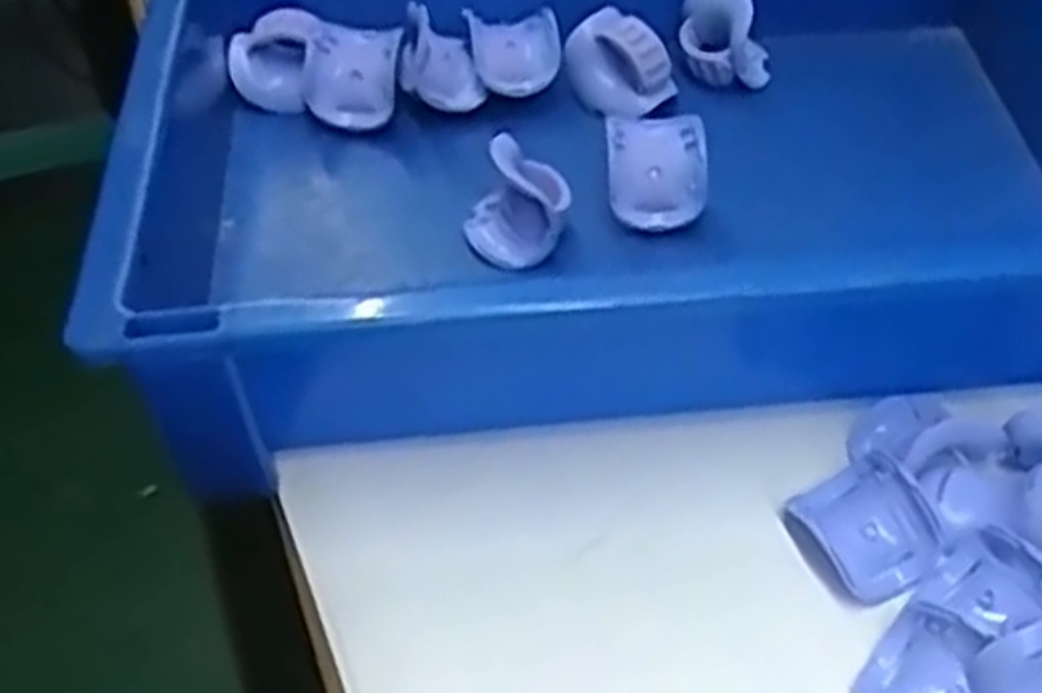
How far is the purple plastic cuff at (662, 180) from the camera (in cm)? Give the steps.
Opposite edges: (658, 118), (658, 233)
Physical size: about 3.7 cm
Size in the image = 233 - 118 = 115 px
Focal length: about 1220 px
Distance = focal length * physical size / size in the image = 1220 * 3.7 / 115 = 39.3 cm
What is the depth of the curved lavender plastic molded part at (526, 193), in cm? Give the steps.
Opposite edges: (515, 139), (478, 255)
Physical size: about 3.8 cm
Size in the image = sqrt((515 - 478)^2 + (255 - 139)^2) = 122 px
Distance = focal length * physical size / size in the image = 1220 * 3.8 / 122 = 38.0 cm
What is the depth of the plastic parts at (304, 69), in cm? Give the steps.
Opposite edges: (228, 51), (395, 84)
Physical size: about 6.0 cm
Size in the image = sqrt((395 - 228)^2 + (84 - 51)^2) = 170 px
Distance = focal length * physical size / size in the image = 1220 * 6.0 / 170 = 43.1 cm
